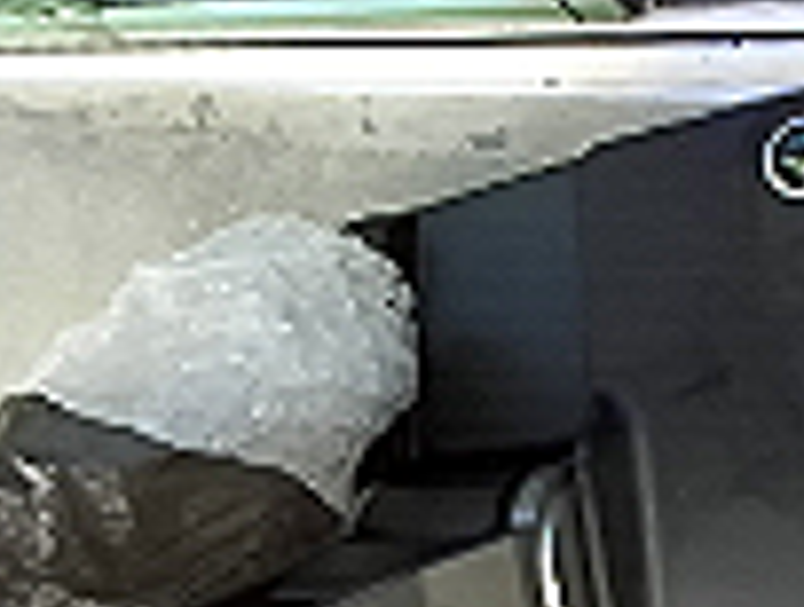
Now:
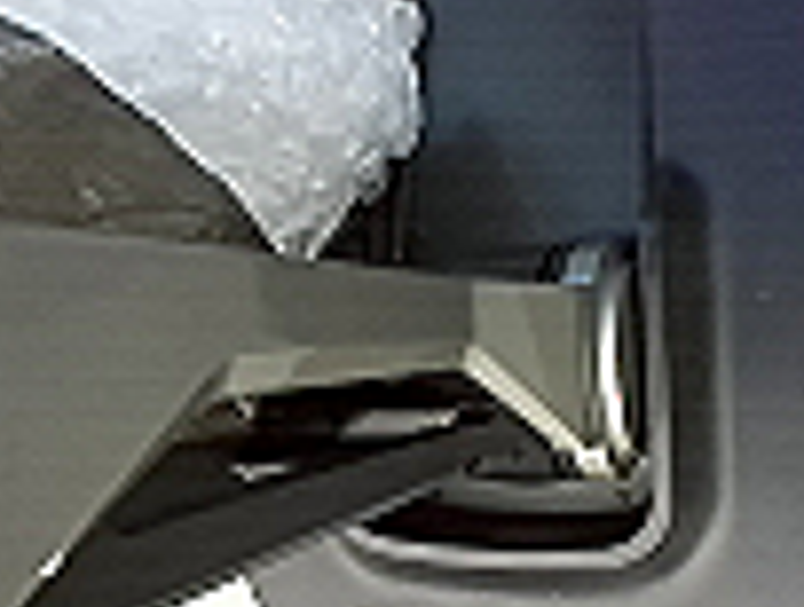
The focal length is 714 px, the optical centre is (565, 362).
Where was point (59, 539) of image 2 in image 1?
out of view
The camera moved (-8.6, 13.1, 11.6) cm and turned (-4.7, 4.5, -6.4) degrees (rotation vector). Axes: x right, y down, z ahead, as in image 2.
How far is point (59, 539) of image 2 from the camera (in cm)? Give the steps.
Same point in image 1: out of view, so can't triangulate
Depth by eye: about 12.0 cm
